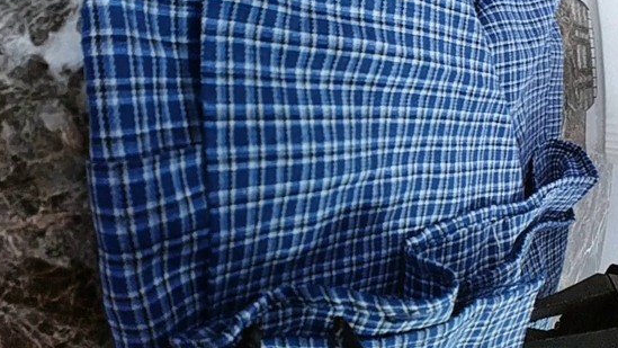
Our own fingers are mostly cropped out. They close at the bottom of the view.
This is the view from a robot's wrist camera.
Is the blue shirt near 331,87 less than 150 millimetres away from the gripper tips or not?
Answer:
yep
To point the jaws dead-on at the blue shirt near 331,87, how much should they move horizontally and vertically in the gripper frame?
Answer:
right by 9 millimetres and up by 57 millimetres
